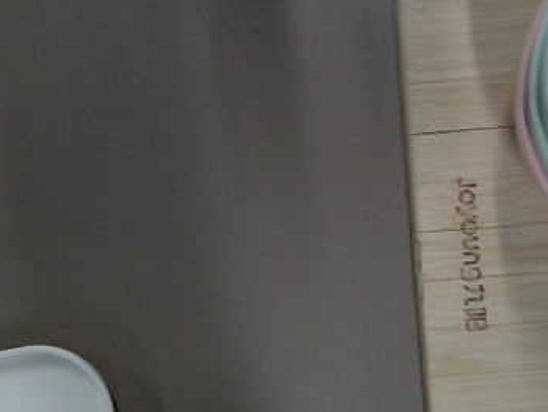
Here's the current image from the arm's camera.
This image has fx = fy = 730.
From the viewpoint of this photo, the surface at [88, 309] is 0.35 metres away.
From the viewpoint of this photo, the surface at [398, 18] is 0.33 metres away.
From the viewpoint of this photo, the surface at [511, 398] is 0.33 metres away.
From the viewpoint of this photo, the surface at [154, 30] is 0.35 metres away.
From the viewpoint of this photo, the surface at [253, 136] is 0.35 metres away.
